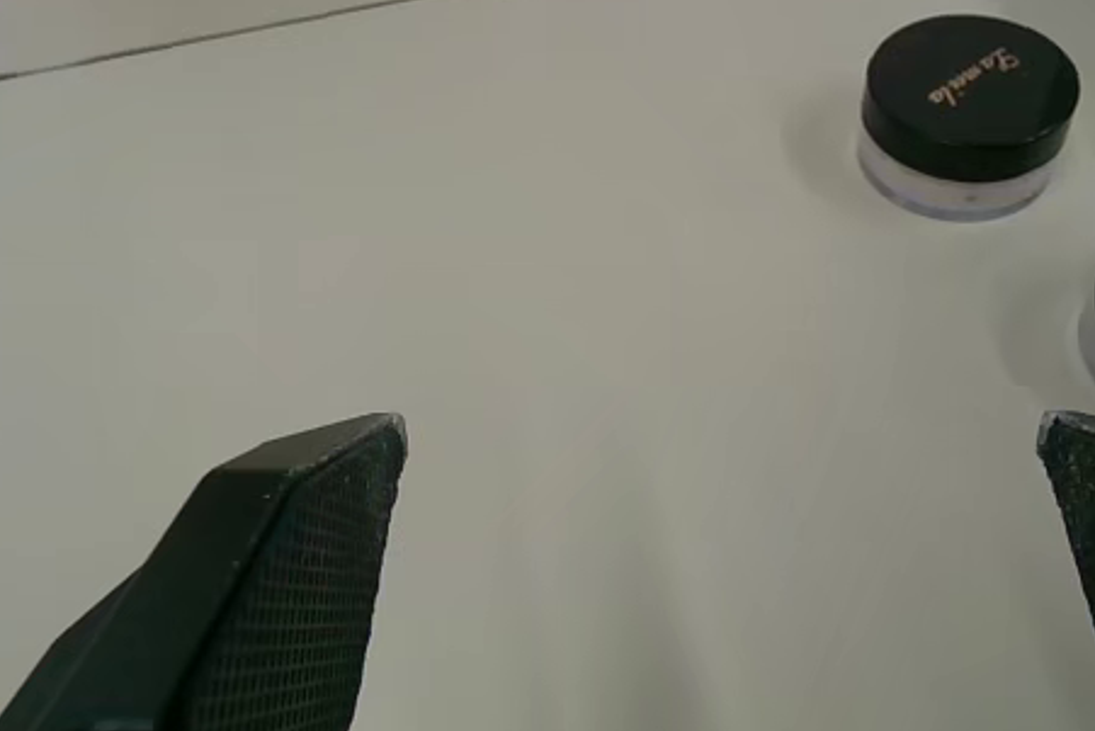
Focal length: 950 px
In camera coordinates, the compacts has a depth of 22.9 cm.
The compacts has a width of 5.0 cm.
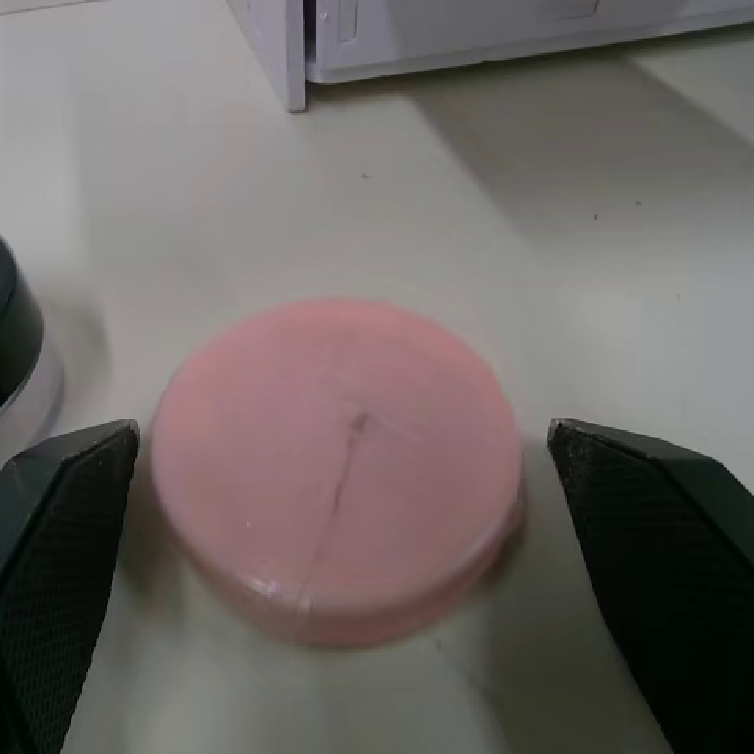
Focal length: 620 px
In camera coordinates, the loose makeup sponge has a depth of 8.8 cm.
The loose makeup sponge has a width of 5.4 cm.
